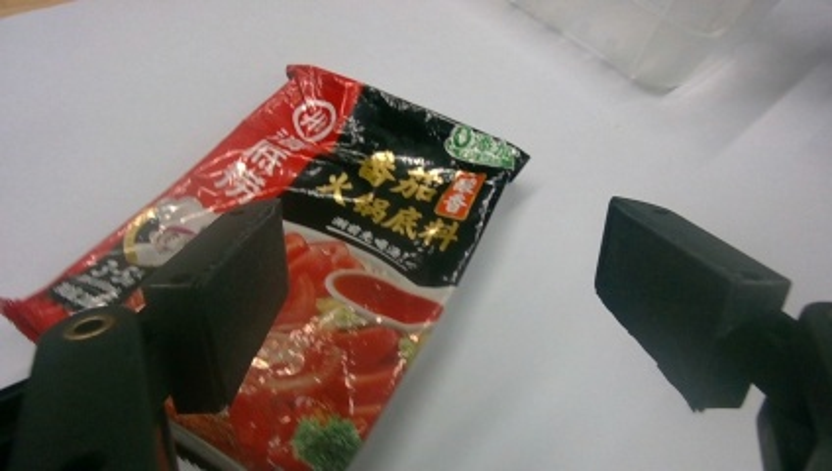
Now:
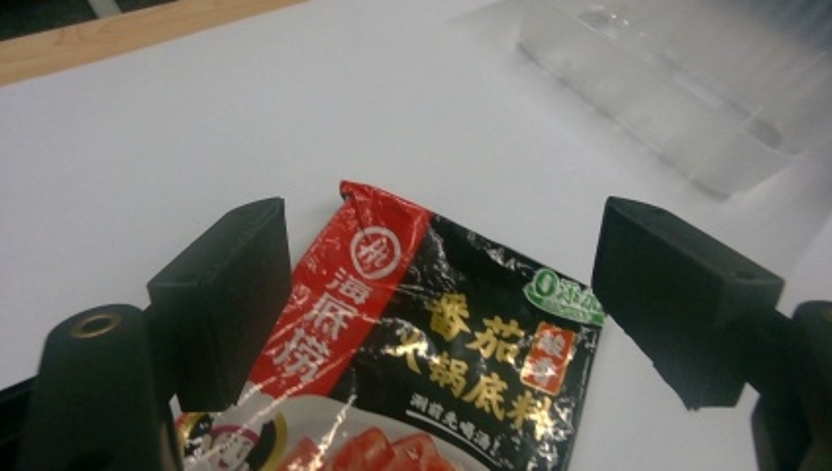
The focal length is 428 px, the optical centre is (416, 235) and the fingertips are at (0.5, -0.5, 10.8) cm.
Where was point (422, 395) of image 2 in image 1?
[343, 218]
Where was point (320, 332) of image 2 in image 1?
[257, 167]
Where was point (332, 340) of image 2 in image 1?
[267, 175]
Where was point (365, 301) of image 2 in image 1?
[300, 150]
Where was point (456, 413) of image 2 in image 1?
[372, 232]
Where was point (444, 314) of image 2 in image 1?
[373, 168]
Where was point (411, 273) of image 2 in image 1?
[345, 135]
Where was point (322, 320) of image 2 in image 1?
[259, 157]
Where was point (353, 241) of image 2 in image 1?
[296, 112]
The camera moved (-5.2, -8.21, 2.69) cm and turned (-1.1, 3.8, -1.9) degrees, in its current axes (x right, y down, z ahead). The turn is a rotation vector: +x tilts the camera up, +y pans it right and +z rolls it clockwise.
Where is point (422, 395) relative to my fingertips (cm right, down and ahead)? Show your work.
In image 1: (343, 218)
Lens distortion: small
Without the rotation = (343, 218) rotated by (1.1, -3.8, 1.9) degrees = (314, 207)
Parallax in y = 207 - 395 = -188 px
Pixels from centre = 207 - 235 = -28 px
Depth = (focal length * move down - pixels from centre * move ahead) / parallax = (428 * (-8.21) - (-28) * 2.69) / (-188) = (-3513.88 - (-75.32)) / (-188) = -3438.56 / (-188) = 18.3 cm
Right of the camera = (x - centre x) * depth / focal length = (422 - 416) * 18.3 / 428 = 0.3 cm
Down from the camera = (y - centre y) * depth / focal length = (395 - 235) * 18.3 / 428 = 6.8 cm
Offset = (right, down, depth) - fingertips = (0.3, 6.8, 18.3) - (0.5, -0.5, 10.8) = (-0.2, 7.3, 7.5) cm
Between the fingers? no
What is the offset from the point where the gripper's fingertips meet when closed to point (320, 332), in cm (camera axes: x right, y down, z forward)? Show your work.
In image 1: (257, 167)
Lens distortion: small
Without the rotation = (257, 167) rotated by (1.1, -3.8, 1.9) degrees = (226, 151)
Parallax in y = 151 - 332 = -181 px
Pixels from centre = 151 - 235 = -84 px
Depth = (focal length * move down - pixels from centre * move ahead) / parallax = (428 * (-8.21) - (-84) * 2.69) / (-181) = (-3513.88 - (-225.96)) / (-181) = -3287.92 / (-181) = 18.2 cm
Right of the camera = (x - centre x) * depth / focal length = (320 - 416) * 18.2 / 428 = -4.1 cm
Down from the camera = (y - centre y) * depth / focal length = (332 - 235) * 18.2 / 428 = 4.1 cm
Offset = (right, down, depth) - fingertips = (-4.1, 4.1, 18.2) - (0.5, -0.5, 10.8) = (-4.6, 4.6, 7.4) cm
Between the fingers? no
